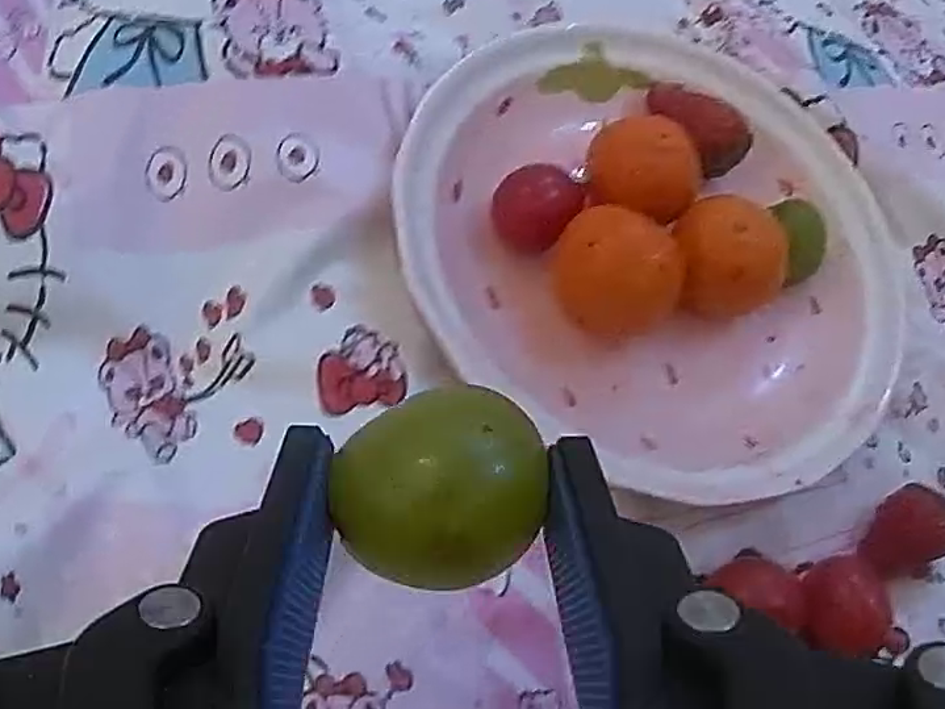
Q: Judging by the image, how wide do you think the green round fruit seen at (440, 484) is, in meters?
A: 0.031 m
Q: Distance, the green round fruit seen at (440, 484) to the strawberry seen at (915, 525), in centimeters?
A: 20.6 cm
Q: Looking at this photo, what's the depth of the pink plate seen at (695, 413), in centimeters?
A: 26.1 cm
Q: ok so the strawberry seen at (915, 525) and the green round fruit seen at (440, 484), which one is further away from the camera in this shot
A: the strawberry
